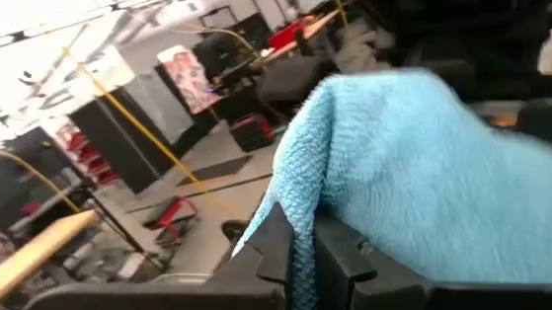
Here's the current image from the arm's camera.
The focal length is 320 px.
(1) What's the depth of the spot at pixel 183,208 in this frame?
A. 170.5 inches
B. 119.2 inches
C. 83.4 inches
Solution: B.
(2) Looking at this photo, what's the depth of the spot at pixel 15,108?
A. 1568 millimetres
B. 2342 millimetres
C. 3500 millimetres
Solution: C.
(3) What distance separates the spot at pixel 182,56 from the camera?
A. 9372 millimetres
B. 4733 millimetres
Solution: B.
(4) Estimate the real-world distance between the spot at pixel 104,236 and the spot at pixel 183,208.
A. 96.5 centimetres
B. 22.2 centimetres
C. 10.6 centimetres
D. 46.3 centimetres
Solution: A.
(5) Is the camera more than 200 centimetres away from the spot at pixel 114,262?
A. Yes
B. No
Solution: A.
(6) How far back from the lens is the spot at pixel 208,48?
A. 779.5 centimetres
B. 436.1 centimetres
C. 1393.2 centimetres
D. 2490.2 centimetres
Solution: B.
